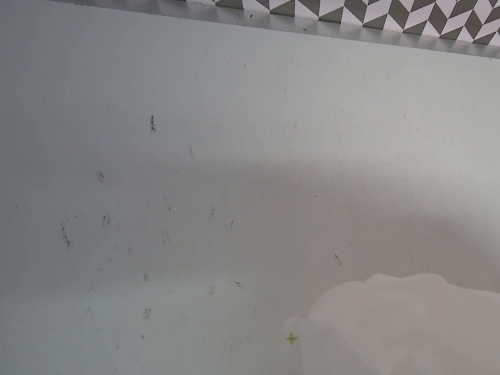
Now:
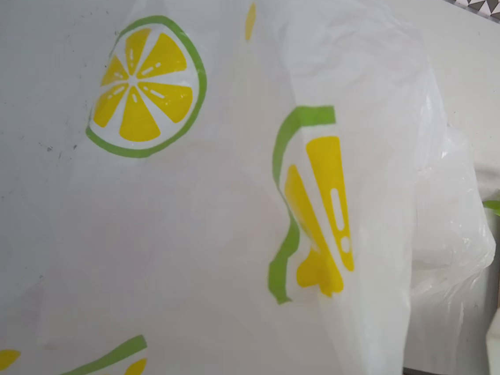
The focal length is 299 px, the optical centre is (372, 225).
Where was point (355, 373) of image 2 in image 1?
moved
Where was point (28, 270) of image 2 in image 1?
out of view
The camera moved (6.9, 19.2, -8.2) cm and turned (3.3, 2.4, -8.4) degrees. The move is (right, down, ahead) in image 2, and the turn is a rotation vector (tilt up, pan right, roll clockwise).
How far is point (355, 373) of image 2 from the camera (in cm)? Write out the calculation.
In image 1: it moved, so can't triangulate
Depth ≈ 8.7 cm
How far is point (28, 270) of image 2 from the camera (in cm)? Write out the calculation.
In image 1: out of view, so can't triangulate
Depth ≈ 20.8 cm
